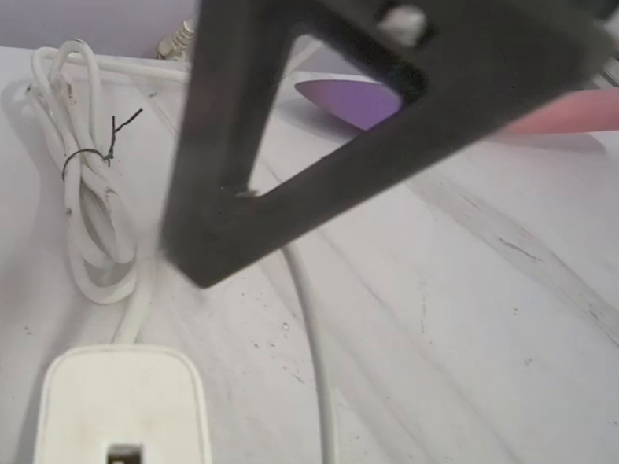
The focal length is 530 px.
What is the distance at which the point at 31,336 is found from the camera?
0.649 ft

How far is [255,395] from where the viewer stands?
213 mm

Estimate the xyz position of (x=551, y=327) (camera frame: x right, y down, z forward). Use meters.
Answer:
(0.101, 0.041, 0.288)

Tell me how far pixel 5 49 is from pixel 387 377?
0.337 m

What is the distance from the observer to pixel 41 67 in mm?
334

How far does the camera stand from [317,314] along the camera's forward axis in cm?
25.4

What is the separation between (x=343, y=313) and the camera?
10.17 inches

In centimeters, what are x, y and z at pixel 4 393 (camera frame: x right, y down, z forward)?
(-11.4, 5.9, 17.8)

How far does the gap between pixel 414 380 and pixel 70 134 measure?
0.716ft

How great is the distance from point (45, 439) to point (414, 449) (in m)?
0.164

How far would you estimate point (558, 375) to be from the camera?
10.54 inches

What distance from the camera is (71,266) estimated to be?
0.230 m

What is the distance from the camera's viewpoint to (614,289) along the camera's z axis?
32.1 centimetres

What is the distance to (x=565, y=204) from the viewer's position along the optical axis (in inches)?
14.49

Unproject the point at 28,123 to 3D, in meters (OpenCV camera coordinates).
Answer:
(-0.174, -0.065, 0.300)

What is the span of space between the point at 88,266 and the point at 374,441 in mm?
138

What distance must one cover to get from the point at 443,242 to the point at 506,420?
0.315 ft
